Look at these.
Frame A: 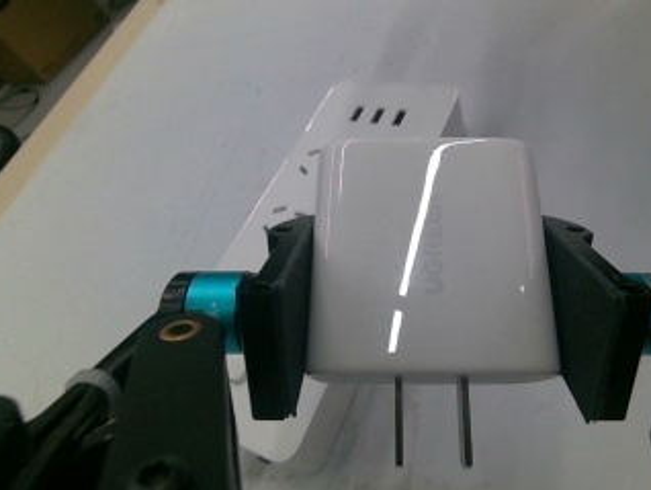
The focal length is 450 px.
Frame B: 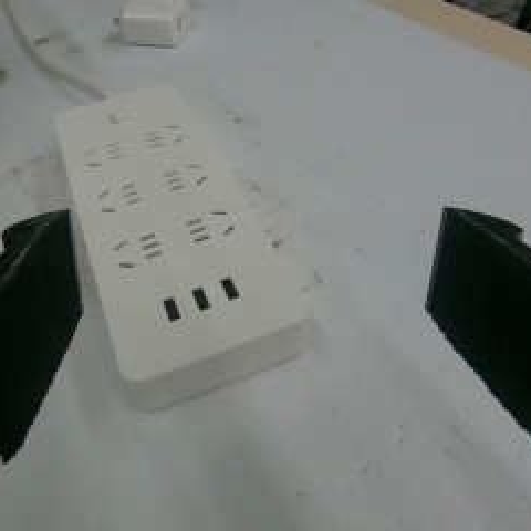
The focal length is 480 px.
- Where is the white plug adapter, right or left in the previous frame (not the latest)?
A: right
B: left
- A: right
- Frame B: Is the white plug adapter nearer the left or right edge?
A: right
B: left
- B: left
